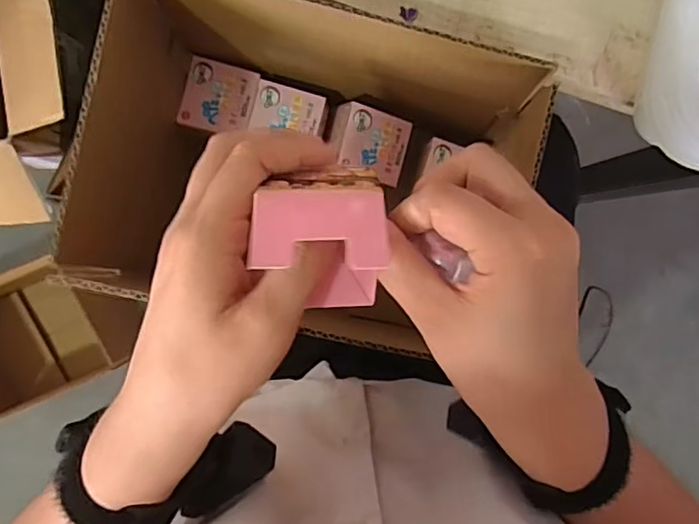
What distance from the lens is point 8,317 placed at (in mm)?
1118

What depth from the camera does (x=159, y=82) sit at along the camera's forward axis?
46.3 cm

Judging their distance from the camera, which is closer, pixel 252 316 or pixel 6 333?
pixel 252 316

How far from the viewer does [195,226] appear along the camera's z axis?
0.259 meters

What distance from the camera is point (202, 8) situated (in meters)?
0.416

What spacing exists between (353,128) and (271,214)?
25.9 centimetres

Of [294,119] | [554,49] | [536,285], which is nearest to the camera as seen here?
[536,285]

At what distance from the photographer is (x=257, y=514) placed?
0.331 meters

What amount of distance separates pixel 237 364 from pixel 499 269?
12.1 cm

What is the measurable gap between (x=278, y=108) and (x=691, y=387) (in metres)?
1.120

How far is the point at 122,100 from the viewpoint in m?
0.404

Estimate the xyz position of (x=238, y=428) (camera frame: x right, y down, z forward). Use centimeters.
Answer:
(-6.5, 10.0, 34.8)

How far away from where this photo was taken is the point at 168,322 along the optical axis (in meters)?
0.265

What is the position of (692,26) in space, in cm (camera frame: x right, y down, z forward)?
(18.3, -12.6, 28.8)

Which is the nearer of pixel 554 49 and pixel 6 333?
pixel 554 49

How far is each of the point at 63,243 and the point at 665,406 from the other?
1.236 m

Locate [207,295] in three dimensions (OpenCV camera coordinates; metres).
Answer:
(-0.060, 0.015, 0.255)

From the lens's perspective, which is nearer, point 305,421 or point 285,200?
point 285,200

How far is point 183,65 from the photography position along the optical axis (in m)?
0.500

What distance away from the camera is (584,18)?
41.4cm

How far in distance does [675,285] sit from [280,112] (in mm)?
1021

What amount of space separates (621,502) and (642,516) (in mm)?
16

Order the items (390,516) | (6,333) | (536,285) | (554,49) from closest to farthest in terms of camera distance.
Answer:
(536,285)
(390,516)
(554,49)
(6,333)
